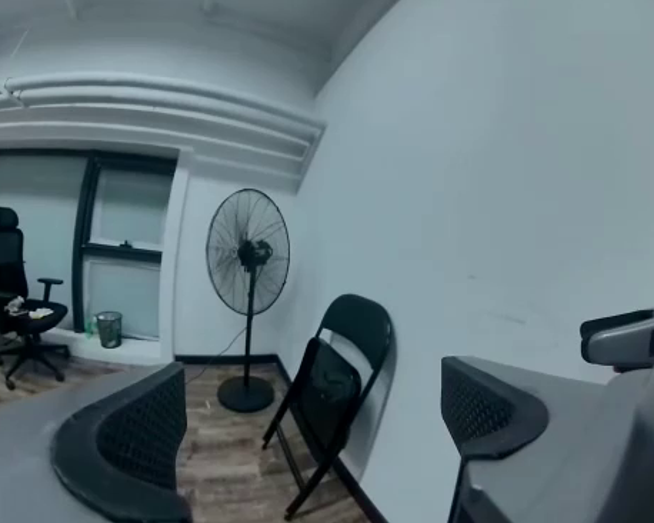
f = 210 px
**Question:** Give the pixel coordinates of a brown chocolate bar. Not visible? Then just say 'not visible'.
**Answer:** not visible

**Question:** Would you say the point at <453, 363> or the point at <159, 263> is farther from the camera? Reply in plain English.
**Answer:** For the point at <453, 363> versus the point at <159, 263>, the deeper object is the point at <159, 263>.

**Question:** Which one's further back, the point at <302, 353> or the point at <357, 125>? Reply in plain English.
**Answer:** Of the two, the point at <302, 353> and the point at <357, 125>, the farther is the point at <302, 353>.

